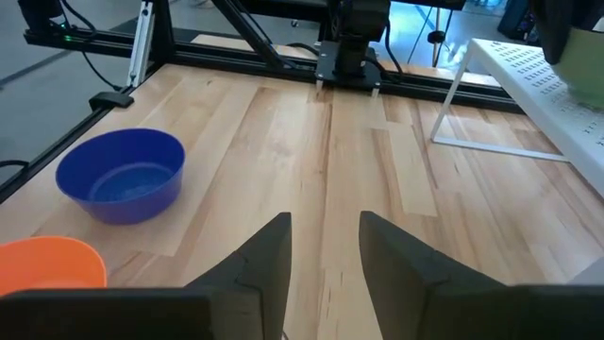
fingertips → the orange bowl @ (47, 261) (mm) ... 260
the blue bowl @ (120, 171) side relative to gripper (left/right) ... left
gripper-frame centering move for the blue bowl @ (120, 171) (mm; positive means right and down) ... (-224, 69)
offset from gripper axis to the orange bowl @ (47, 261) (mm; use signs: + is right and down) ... (-215, 97)
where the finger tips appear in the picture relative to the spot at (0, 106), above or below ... below
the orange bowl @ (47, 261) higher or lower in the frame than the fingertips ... lower
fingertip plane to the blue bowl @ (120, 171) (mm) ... 242
